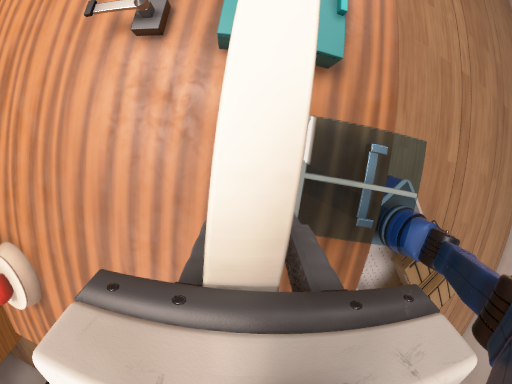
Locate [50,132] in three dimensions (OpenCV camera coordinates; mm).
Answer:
(-379, -110, 306)

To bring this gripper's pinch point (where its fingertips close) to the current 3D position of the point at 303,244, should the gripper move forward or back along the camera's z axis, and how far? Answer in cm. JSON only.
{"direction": "back", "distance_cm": 7.5}

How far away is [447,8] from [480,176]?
1.442 metres

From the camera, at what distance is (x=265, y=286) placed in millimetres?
79

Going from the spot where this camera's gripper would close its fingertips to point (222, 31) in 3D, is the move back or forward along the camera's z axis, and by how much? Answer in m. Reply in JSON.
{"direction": "forward", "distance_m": 0.050}

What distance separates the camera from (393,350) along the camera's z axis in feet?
0.154

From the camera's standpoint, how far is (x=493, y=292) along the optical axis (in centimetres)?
21.6

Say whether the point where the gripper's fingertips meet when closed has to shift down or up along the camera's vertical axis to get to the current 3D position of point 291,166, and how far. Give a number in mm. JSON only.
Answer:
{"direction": "up", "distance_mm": 27}

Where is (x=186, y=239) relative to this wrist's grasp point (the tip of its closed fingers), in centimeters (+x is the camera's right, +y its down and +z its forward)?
(-11.5, 6.0, 16.7)

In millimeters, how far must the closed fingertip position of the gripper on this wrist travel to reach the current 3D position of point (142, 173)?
232

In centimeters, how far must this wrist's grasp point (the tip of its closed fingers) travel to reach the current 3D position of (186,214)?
19.4

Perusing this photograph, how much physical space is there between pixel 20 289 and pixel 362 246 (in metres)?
0.760

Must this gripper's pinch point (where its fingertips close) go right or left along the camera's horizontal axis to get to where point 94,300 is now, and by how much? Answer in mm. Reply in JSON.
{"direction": "left", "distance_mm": 50}

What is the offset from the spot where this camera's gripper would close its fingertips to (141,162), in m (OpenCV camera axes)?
(-0.181, -0.066, 0.133)

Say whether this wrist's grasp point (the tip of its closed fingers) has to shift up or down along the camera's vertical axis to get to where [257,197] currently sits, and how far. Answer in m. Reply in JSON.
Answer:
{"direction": "up", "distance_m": 0.018}

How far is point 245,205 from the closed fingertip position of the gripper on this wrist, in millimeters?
136

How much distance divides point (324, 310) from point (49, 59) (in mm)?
550

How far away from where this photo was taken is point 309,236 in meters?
0.143

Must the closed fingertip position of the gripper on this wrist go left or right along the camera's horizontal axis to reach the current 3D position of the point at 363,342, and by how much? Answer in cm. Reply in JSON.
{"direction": "right", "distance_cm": 3.1}

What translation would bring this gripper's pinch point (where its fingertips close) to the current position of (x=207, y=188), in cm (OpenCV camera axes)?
(-7.5, -2.5, 15.3)
